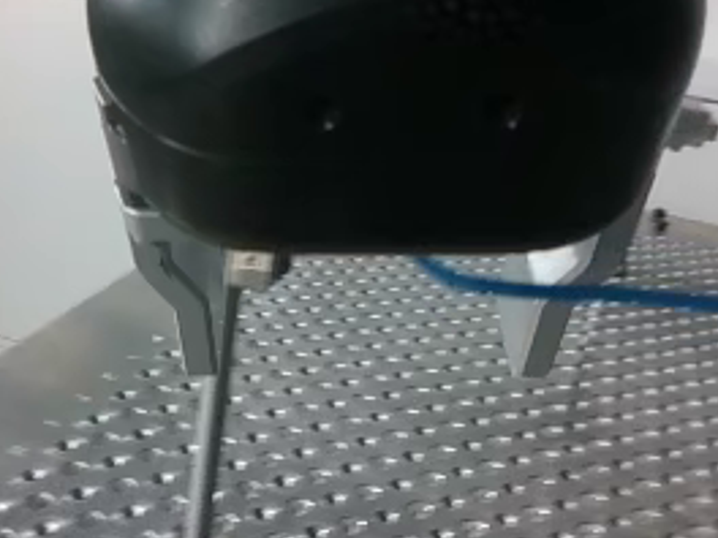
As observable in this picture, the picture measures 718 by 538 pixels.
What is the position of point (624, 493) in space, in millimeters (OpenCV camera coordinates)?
(106, 90, 335)

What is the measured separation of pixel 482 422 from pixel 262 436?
0.330 feet

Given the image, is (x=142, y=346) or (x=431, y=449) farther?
(x=142, y=346)

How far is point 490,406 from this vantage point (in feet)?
1.238

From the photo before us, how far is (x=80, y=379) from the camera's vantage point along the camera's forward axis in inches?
13.56

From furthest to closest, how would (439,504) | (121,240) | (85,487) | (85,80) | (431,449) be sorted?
(121,240), (85,80), (431,449), (439,504), (85,487)

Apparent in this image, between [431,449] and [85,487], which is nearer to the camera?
[85,487]

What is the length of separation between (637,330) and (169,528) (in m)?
0.305

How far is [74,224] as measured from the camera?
1439mm

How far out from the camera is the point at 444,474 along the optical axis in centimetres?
32.5

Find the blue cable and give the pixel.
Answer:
(643, 297)

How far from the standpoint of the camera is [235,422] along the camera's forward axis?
1.095ft

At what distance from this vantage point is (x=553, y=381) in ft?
1.338

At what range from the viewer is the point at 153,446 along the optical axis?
0.310 m

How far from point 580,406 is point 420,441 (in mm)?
93

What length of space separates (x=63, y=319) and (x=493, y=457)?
21.1cm

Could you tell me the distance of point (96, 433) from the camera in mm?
312

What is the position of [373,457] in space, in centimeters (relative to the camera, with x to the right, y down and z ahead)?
(0.6, 7.6, 32.8)

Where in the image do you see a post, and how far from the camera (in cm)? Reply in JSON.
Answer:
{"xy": [205, 436], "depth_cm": 23.7}
